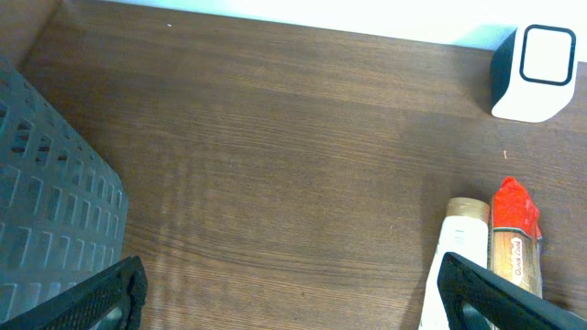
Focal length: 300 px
Please estimate how far the grey crate at (64,201) lies ahead of the gripper tips along its pointing axis.
(A) 29 centimeters
(B) 8 centimeters
(C) 15 centimeters
(C)
Operator check: the grey crate at (64,201) left or right of TCP?
(A) right
(B) left
(B)
